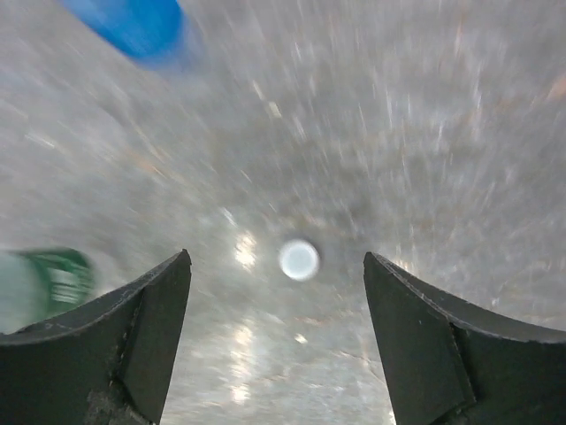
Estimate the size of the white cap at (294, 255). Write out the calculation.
Physical size ≈ 3.7 cm
Edges: (283, 244), (314, 275)
Size in pixels = √((314 − 283)² + (275 − 244)²) = 44 px
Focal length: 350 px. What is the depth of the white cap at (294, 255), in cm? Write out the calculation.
Depth = focal length × physical size / size in pixels = 350 × 3.7 / 44 = 29.4 cm
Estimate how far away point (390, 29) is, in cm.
29.7
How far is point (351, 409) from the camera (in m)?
0.283
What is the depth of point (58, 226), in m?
0.354
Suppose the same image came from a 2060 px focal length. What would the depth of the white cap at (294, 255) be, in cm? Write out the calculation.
Depth = focal length × physical size / size in pixels = 2060 × 3.7 / 44 = 173.2 cm
